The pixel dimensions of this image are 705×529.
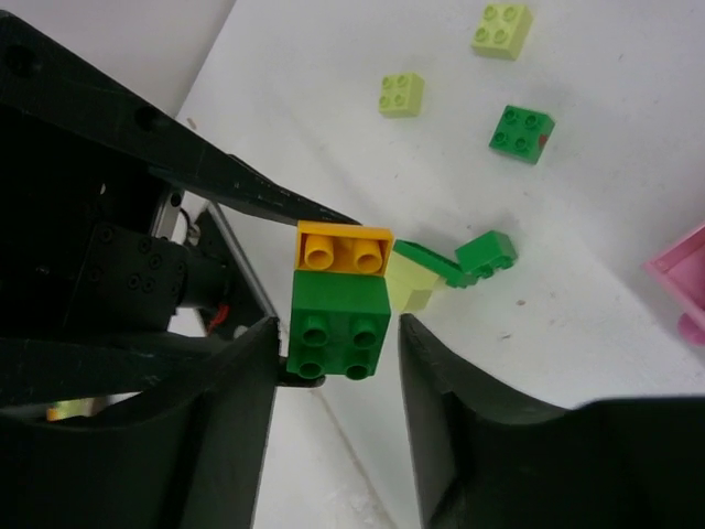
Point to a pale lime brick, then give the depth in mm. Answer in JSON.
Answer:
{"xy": [402, 93], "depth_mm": 363}

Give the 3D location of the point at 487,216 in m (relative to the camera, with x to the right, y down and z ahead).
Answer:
(0.101, -0.039, 0.331)

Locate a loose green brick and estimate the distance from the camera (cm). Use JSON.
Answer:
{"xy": [520, 132], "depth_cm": 29.9}

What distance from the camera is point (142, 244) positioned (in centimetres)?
17.0

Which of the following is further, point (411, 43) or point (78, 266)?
point (411, 43)

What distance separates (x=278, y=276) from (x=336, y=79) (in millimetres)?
214

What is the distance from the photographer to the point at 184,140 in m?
0.138

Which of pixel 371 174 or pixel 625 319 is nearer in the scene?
pixel 625 319

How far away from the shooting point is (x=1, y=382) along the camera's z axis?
0.117 m

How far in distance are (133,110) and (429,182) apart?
26.9 centimetres

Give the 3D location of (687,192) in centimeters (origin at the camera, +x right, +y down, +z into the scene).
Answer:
(19.6, -4.4, 25.3)

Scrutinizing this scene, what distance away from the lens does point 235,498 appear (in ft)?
0.303

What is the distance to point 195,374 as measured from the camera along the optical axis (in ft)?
0.309

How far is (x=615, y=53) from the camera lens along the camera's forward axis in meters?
0.282

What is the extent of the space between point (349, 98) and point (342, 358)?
1.122ft

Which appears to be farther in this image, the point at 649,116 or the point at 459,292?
the point at 459,292

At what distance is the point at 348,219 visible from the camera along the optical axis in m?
0.160

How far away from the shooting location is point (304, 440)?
0.436 meters

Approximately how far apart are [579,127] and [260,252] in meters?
0.342
